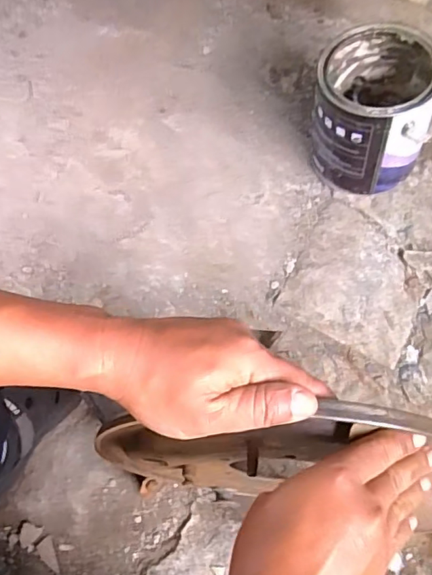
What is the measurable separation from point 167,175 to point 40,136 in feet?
0.659

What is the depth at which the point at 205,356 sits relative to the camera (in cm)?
27.3

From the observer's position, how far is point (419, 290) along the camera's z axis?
27.78 inches

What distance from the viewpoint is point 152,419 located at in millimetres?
277

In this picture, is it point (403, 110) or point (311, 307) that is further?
point (311, 307)

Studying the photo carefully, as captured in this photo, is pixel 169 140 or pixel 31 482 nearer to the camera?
pixel 31 482

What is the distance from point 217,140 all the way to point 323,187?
0.574 ft

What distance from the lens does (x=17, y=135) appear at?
79.5cm

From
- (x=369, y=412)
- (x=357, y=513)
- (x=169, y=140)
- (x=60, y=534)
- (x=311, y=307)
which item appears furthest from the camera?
(x=169, y=140)

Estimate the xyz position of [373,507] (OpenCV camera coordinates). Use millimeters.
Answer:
(81, 114, 256)

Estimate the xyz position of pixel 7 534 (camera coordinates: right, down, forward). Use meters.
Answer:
(-0.242, 0.287, 0.566)

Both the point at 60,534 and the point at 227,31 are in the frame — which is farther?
the point at 227,31

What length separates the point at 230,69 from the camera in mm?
841

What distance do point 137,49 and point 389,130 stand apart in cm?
44.9

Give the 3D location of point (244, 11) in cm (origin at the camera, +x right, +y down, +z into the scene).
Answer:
(4.6, -44.4, 88.9)

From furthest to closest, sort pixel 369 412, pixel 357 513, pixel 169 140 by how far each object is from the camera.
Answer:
pixel 169 140 → pixel 369 412 → pixel 357 513

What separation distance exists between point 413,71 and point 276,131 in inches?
7.88

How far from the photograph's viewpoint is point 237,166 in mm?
783

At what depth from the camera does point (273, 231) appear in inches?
29.34

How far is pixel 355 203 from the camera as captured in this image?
2.426 ft

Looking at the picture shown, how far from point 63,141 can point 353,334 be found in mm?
513

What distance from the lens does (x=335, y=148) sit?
0.687 metres

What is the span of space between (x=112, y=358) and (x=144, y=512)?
0.386 m
